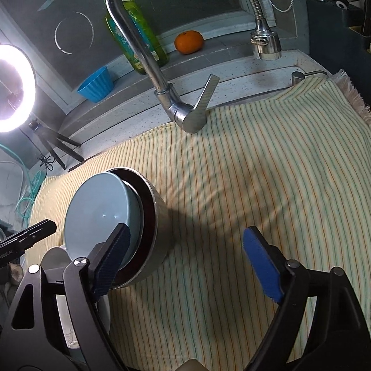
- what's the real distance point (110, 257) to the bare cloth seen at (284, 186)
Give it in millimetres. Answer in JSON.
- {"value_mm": 201}
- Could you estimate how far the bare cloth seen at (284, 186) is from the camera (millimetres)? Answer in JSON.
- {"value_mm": 194}
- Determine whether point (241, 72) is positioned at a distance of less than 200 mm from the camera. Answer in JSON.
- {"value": false}
